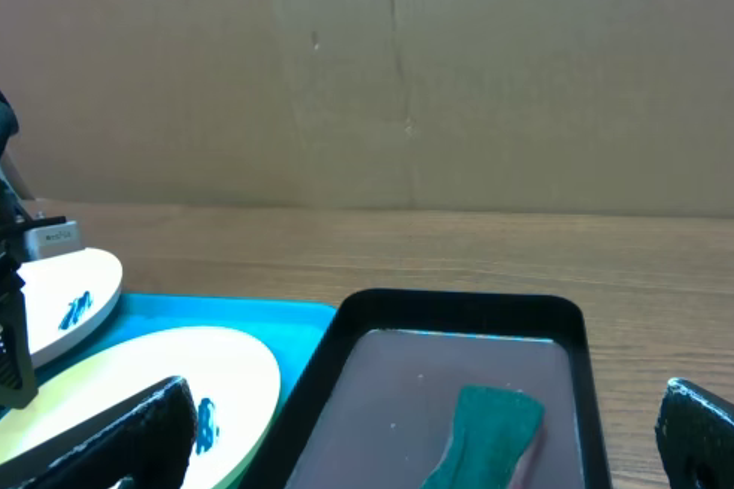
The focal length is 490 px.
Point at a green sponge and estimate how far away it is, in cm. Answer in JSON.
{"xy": [496, 427], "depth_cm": 29.2}
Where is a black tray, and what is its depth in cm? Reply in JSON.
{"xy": [413, 318], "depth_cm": 39.9}
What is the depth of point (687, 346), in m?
0.37
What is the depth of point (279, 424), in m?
0.29
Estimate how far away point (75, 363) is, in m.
0.40
